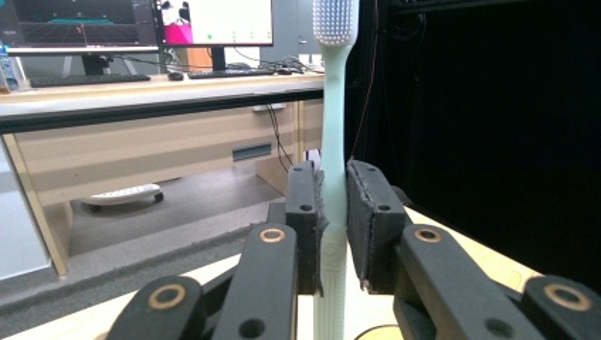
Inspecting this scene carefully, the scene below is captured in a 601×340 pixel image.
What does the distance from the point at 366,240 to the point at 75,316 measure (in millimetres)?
408

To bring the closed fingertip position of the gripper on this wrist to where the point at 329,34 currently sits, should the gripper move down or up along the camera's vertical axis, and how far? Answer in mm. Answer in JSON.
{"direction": "up", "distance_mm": 48}

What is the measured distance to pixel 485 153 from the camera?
1.113 m

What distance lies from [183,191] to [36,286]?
2.847 feet

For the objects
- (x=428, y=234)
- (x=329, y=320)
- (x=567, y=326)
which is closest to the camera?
(x=567, y=326)

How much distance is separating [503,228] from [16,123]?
1.565m

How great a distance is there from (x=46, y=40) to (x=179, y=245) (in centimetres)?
105.4

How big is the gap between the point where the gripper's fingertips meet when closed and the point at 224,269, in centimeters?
34.6

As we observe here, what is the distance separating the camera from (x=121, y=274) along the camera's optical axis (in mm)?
1283

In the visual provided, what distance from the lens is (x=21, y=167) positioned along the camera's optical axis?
108.2 centimetres

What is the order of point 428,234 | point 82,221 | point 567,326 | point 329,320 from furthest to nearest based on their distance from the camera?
point 82,221, point 329,320, point 428,234, point 567,326

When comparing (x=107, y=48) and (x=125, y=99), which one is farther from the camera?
(x=107, y=48)

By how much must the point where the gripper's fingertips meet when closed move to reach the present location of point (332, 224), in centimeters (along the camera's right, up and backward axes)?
(0.1, -1.1, 1.2)

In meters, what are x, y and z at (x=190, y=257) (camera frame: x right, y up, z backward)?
(-0.497, -0.394, -1.385)

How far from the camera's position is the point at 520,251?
106.3 cm

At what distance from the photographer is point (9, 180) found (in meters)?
1.077

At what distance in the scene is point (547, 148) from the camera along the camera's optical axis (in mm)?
932

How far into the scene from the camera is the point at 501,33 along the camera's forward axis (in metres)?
0.992

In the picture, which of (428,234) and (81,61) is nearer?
(428,234)

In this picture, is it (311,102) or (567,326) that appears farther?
(311,102)

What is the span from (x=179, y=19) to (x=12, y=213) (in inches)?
41.43

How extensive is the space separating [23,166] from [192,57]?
3.019 ft

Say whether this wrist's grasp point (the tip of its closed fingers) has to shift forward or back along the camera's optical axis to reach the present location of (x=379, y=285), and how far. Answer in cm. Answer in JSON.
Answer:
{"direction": "back", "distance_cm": 3.2}

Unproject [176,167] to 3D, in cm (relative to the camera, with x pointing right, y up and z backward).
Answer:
(-55.7, 1.0, -137.6)

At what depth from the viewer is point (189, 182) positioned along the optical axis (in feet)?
6.868

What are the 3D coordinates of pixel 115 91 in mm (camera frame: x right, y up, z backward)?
(-675, 287, -1114)

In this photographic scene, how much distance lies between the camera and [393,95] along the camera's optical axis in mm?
1459
